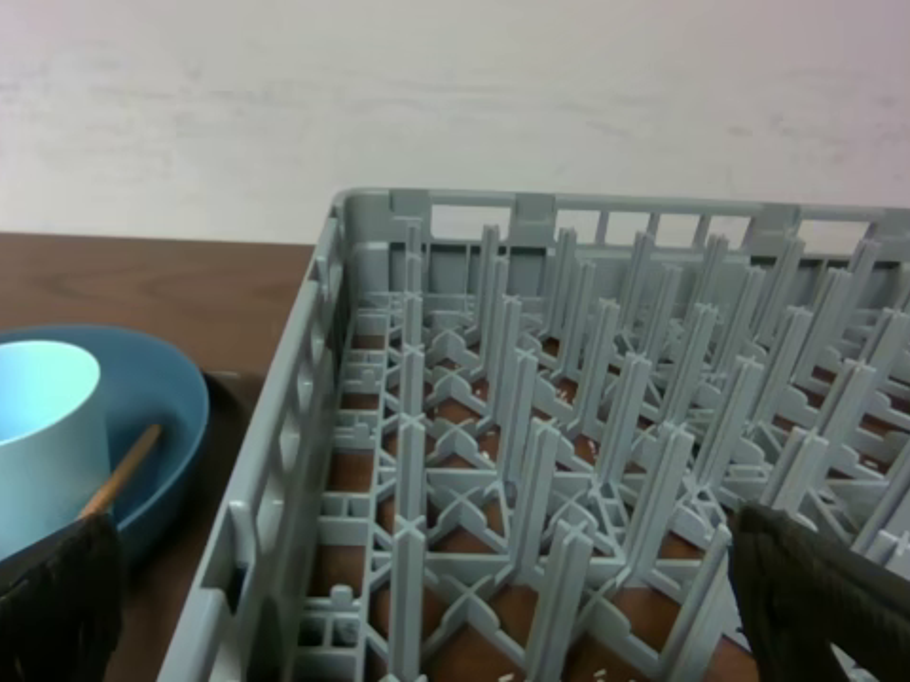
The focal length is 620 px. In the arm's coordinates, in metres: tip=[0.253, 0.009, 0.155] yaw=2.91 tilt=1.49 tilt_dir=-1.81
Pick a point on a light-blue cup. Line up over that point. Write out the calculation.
Light-blue cup: at (16, 406)
Where the gripper would land: below the image
Offset right in the image ≈ -0.185 m
Offset up in the image ≈ 0.166 m
Image right, in the arm's axes = (cos(yaw), sin(yaw)) = (cos(2.91), sin(2.91)) = (-0.973, 0.230)
Image up, in the arm's axes = (-sin(yaw), cos(yaw)) = (-0.230, -0.973)
Move = offset right * image right + offset up * image up = -0.185 * (-0.973, 0.230) + 0.166 * (-0.230, -0.973) = (0.142, -0.204) m
New position = tip + move = (0.253, 0.009) + (0.142, -0.204) = (0.395, -0.195) m
Distance to move = sqrt(0.142^2 + (-0.204)^2) = 0.249 m
Lined up already (within 0.02 m)? 0.249 >= 0.02, so no
